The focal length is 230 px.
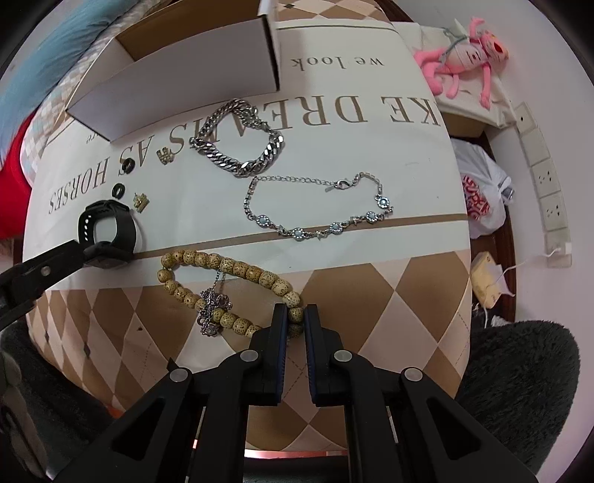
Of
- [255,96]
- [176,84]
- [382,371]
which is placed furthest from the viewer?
[255,96]

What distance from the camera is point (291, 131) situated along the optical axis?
0.139 m

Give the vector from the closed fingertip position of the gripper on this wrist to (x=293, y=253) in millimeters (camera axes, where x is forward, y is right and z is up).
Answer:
(3, -2, 36)

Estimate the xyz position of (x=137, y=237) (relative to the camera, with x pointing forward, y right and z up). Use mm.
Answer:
(141, -117, 12)

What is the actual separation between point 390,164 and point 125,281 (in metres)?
0.207

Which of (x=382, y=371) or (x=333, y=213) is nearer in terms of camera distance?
(x=382, y=371)

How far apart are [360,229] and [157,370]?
173 mm

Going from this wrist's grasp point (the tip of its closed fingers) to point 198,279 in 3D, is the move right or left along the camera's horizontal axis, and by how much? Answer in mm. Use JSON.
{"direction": "left", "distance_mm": 62}

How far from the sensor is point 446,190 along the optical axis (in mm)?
129

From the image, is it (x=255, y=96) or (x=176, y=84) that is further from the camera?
(x=255, y=96)

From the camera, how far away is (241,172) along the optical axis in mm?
136

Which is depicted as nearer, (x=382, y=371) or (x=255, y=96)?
(x=382, y=371)

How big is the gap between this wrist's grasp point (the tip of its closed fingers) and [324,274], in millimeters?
29

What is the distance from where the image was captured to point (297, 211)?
134mm

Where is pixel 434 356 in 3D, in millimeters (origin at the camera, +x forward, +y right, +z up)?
(120, 92, -69)

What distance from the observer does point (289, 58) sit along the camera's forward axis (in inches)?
5.77

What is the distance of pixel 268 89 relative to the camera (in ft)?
0.457

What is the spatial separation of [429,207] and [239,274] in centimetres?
12.6

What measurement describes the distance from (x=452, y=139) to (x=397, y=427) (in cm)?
70.1

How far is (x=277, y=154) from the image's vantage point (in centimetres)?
13.8

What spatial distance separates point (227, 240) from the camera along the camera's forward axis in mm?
135

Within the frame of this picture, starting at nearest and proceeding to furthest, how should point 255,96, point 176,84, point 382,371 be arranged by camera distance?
point 382,371
point 176,84
point 255,96

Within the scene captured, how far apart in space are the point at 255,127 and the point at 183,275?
4.39 inches

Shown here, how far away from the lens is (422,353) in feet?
0.397

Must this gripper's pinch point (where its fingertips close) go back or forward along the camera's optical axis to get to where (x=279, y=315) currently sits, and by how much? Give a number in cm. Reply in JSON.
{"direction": "back", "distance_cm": 2.2}

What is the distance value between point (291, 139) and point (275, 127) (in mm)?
15

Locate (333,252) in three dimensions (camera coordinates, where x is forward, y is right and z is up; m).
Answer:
(0.130, 0.022, 0.000)
